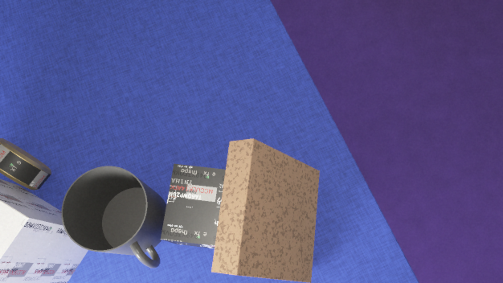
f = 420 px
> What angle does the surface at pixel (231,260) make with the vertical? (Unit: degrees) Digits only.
52
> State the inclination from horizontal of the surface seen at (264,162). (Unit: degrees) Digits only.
52
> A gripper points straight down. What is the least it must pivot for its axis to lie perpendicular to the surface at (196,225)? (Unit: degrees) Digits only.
0
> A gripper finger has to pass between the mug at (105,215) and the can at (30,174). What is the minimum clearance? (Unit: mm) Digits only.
83
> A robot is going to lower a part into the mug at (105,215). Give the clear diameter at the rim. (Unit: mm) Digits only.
97
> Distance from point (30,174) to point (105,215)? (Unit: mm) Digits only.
114
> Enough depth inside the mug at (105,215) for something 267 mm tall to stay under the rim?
No
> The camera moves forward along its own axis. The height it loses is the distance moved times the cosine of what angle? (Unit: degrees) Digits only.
17
